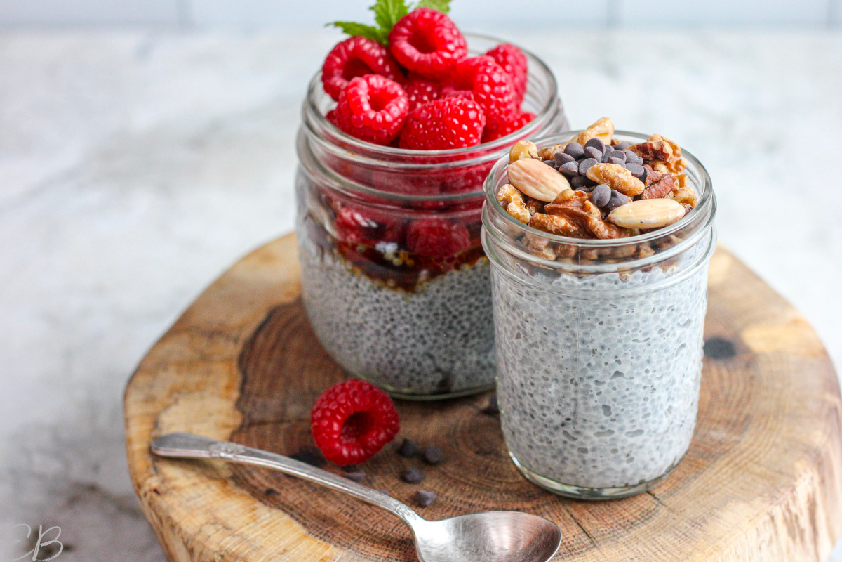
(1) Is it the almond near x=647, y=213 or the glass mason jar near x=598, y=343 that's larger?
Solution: the glass mason jar
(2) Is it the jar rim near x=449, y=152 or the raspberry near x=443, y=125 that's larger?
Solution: the jar rim
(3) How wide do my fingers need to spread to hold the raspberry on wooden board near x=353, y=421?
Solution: about 2.6 centimeters
